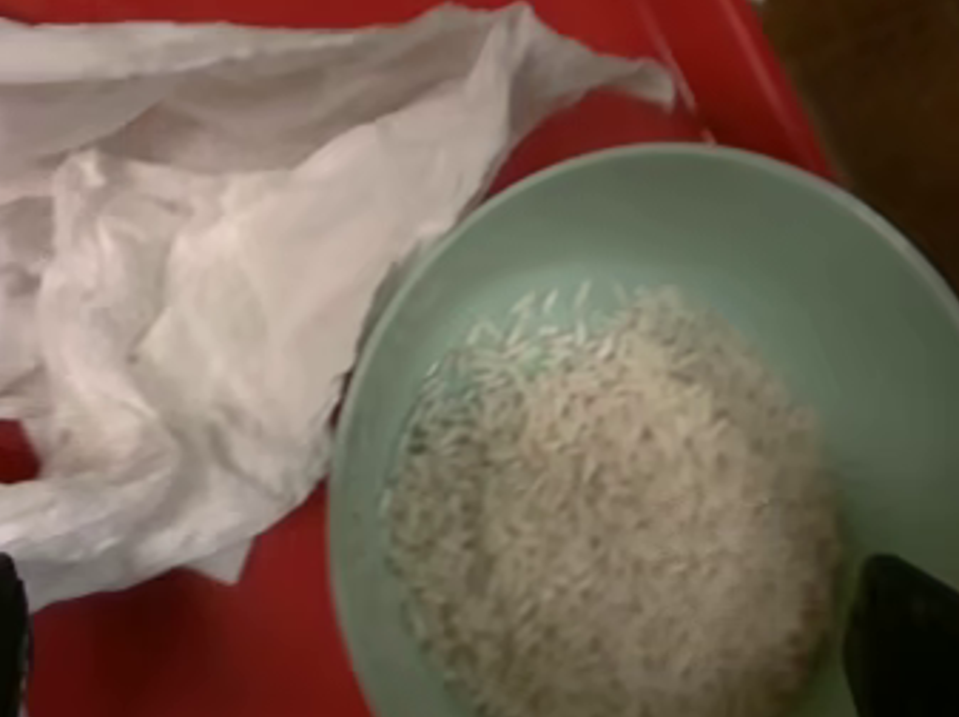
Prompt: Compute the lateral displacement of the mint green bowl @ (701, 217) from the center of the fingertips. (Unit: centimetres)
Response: Right 4.8 cm

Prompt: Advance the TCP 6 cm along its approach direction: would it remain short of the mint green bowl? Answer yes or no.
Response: Yes

